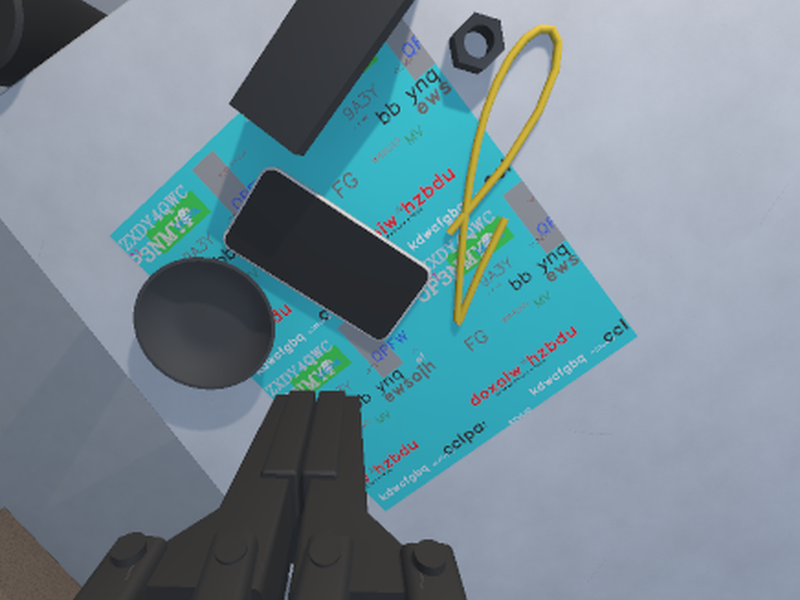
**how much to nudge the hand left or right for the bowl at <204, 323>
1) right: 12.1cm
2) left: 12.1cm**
2)

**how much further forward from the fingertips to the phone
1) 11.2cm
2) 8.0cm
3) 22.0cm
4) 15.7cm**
3)

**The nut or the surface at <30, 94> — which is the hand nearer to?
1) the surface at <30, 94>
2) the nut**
2)

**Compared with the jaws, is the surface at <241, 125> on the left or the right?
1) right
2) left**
2)

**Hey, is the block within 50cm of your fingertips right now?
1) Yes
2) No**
1)

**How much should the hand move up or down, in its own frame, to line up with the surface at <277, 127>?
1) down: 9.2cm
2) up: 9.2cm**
2)

